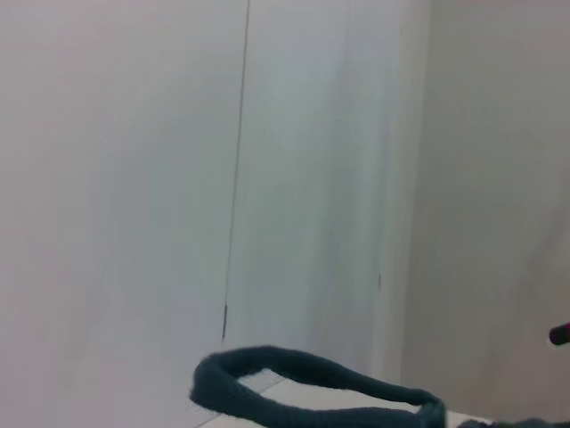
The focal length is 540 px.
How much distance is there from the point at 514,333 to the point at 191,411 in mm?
1326

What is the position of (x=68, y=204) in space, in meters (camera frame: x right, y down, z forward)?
(-0.182, -0.010, 0.469)

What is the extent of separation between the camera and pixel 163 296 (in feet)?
1.968

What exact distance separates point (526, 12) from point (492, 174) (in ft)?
1.672

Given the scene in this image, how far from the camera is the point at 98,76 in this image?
1.609ft

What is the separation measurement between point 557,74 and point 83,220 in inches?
64.04

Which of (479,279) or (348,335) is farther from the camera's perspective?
(479,279)

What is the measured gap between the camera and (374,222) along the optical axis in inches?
53.40

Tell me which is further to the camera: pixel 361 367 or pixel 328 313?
pixel 361 367

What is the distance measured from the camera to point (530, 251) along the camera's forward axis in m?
1.686

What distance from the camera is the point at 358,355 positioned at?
1316 millimetres

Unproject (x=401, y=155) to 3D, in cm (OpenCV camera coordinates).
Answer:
(34.9, -17.5, 155.9)

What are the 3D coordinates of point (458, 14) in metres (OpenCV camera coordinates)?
(0.578, -0.653, 1.771)

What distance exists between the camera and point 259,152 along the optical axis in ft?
2.544

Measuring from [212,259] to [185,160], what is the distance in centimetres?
13.6

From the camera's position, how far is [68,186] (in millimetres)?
468

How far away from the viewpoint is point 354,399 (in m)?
0.854

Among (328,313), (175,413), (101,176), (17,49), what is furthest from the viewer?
(328,313)

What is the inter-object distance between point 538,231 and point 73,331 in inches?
60.79

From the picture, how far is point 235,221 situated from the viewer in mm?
730

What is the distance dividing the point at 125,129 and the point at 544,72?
5.081 ft

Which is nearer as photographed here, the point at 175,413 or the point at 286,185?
the point at 175,413

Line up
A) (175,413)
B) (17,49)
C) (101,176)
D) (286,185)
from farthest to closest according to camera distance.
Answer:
(286,185)
(175,413)
(101,176)
(17,49)
